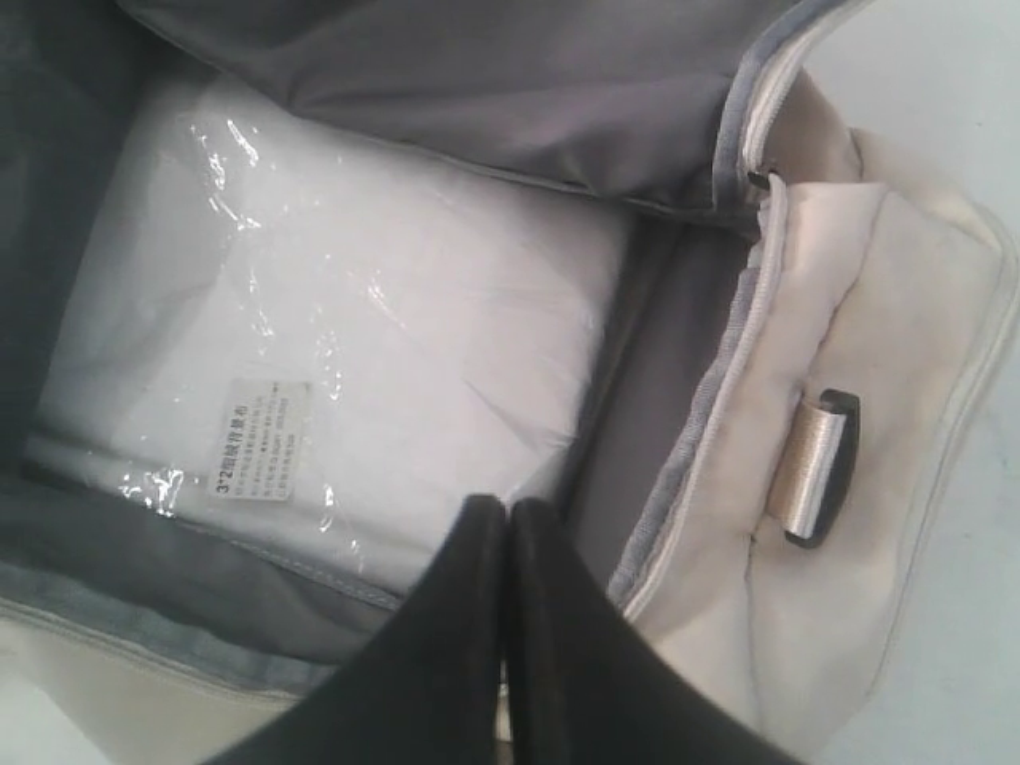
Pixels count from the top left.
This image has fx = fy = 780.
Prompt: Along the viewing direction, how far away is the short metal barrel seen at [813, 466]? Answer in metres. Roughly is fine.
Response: 0.23 m

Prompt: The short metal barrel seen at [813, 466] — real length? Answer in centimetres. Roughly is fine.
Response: 5 cm

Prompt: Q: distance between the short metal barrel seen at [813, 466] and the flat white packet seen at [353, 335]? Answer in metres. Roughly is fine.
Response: 0.18 m

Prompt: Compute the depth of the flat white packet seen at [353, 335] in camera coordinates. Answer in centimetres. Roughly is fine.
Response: 32 cm

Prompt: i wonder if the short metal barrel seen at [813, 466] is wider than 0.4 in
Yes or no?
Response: yes

